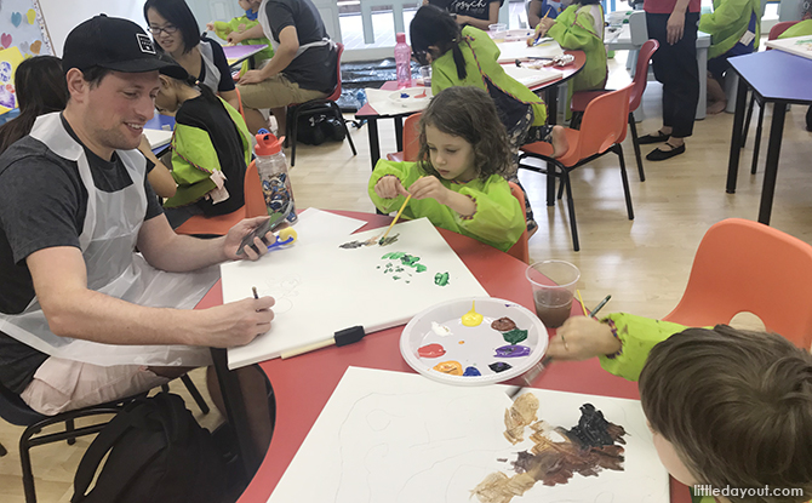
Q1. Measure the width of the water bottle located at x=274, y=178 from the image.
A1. 0.2 feet.

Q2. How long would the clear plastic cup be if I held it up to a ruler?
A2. 0.3 feet.

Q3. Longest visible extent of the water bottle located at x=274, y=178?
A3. 0.7 feet.

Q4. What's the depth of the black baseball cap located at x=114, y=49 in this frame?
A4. 4.1 feet.

